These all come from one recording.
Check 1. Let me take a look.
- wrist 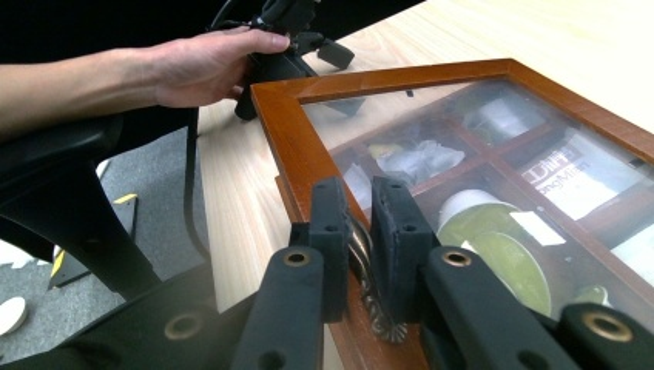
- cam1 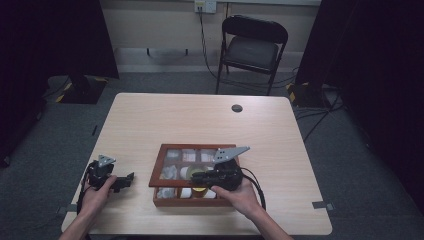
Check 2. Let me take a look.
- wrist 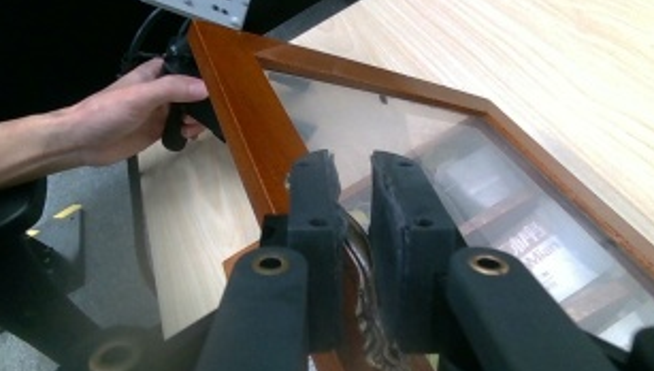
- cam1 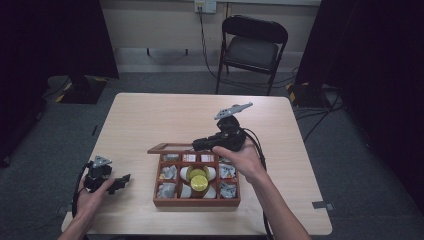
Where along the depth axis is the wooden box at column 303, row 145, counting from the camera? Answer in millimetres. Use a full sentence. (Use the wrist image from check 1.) The picture puts the wooden box at column 303, row 145 at a depth of 187 millimetres.
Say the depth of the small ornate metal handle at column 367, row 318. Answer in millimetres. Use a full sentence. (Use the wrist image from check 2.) The small ornate metal handle at column 367, row 318 lies at roughly 101 millimetres from the camera.
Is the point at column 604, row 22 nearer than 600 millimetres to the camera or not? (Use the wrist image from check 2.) yes
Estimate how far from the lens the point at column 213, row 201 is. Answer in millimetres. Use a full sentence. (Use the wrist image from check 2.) The distance between the lens and the point at column 213, row 201 is 413 millimetres.
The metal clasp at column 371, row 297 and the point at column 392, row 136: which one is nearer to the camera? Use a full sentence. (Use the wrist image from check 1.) Between the metal clasp at column 371, row 297 and the point at column 392, row 136, the one closer to the camera is the metal clasp at column 371, row 297.
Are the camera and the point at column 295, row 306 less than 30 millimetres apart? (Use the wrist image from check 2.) no
